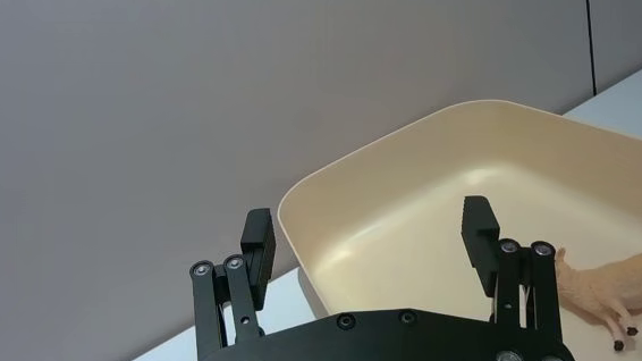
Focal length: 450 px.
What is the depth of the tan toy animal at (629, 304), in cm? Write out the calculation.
Real size ≈ 5.0 cm
Edges: (628, 336), (633, 255)
Apparent size = √((633 − 628)² + (336 − 255)²) = 81 px
Distance from the camera = focal length × real size ÷ apparent size = 450 × 5.0 ÷ 81 = 27.8 cm
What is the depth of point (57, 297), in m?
0.332
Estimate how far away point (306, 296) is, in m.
0.386
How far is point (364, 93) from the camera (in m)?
0.413
